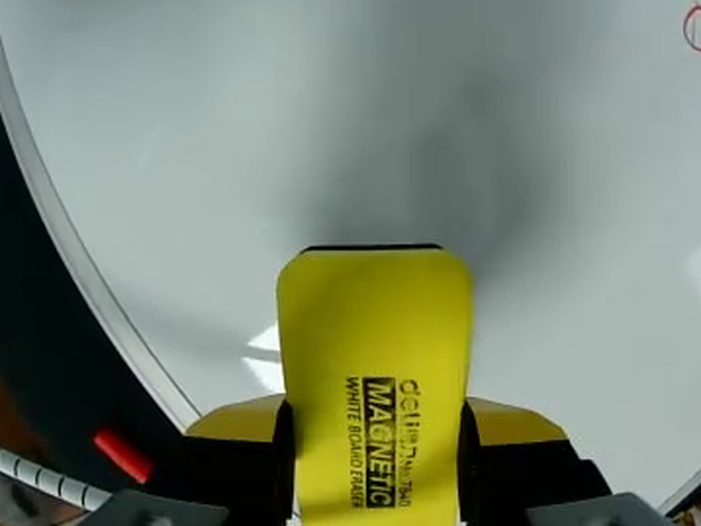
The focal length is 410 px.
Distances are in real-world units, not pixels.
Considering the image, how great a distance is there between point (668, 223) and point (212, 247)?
0.717ft

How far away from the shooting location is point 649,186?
15.9 centimetres

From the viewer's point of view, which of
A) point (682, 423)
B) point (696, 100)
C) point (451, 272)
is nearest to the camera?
point (451, 272)

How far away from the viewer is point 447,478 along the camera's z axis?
0.096 m

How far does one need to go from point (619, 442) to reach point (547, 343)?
3.53 inches

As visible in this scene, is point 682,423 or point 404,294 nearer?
point 404,294

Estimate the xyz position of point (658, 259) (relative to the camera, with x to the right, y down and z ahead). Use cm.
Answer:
(15.2, 0.2, 16.4)

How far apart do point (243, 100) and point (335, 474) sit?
0.476 ft

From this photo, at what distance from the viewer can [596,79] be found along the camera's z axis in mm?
152

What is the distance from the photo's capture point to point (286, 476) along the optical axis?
0.084 metres

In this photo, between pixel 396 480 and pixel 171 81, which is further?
pixel 171 81

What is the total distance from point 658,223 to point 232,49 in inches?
8.59

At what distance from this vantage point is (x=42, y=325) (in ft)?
0.612

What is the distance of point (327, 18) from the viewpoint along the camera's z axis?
0.155 meters

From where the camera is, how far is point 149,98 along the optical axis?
0.163 metres

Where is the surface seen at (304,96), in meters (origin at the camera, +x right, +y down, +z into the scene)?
(-0.020, -0.068, 0.160)

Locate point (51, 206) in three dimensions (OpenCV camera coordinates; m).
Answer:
(-0.157, -0.025, 0.173)

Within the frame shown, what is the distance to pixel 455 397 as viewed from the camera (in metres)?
0.092

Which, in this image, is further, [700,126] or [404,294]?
[700,126]

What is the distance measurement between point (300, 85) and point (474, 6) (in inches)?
3.36

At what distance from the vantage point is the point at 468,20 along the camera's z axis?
152 mm

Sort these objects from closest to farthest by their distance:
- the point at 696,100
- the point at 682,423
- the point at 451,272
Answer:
the point at 451,272 < the point at 696,100 < the point at 682,423

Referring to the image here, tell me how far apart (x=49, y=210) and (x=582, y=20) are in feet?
0.931
